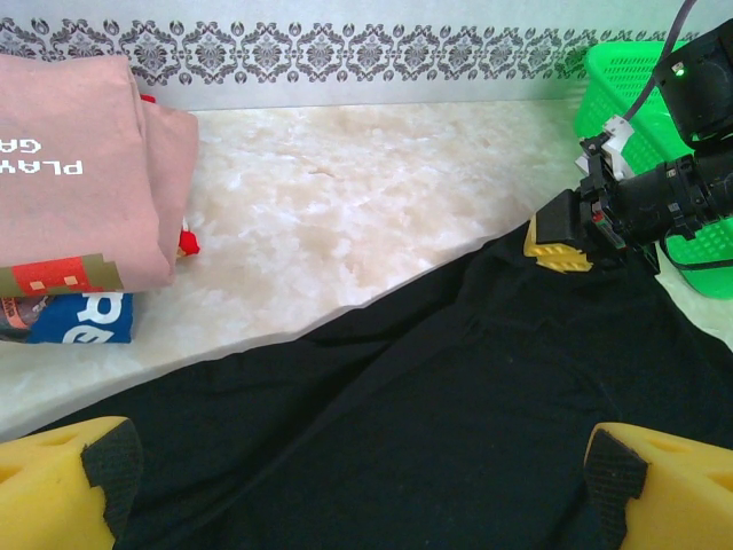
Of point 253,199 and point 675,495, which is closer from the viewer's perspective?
point 675,495

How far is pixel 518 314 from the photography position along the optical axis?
440 mm

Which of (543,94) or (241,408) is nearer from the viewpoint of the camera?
(241,408)

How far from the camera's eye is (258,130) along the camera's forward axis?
527 millimetres

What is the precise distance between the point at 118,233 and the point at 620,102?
0.543 metres

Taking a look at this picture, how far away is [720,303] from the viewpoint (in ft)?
1.647

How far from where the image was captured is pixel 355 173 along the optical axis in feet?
1.690

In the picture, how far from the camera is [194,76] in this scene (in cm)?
49.2

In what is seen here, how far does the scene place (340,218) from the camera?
1.565 ft

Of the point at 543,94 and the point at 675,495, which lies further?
the point at 543,94

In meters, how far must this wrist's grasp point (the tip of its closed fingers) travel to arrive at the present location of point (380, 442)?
0.279

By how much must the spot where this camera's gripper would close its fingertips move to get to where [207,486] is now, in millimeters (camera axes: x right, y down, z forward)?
(-108, 113, 225)

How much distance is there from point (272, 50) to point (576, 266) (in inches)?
15.29

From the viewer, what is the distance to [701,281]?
1.611 ft

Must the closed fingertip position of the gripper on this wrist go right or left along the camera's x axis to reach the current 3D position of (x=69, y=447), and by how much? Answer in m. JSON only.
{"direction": "left", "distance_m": 0.050}

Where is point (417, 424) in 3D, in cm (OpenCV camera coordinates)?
(4.8, 11.9, 36.8)

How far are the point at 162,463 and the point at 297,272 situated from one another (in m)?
0.197

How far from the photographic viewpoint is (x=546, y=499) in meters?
0.354

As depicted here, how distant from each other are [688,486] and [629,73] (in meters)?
0.707

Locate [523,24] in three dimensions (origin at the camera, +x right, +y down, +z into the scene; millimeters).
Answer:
(202, -312, 547)

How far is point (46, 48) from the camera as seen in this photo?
43.0cm

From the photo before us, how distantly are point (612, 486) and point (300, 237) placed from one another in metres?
0.393

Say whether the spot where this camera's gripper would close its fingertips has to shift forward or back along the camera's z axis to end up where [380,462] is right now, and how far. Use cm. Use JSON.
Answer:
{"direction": "forward", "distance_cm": 25.4}

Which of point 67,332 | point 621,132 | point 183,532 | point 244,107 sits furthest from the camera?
point 244,107

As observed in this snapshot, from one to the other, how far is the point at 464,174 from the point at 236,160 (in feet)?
0.877

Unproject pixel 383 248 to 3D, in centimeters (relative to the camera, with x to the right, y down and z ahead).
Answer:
(2.5, -3.2, 46.5)

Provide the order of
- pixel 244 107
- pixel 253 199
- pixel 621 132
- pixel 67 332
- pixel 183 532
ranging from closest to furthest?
pixel 183 532
pixel 67 332
pixel 621 132
pixel 253 199
pixel 244 107
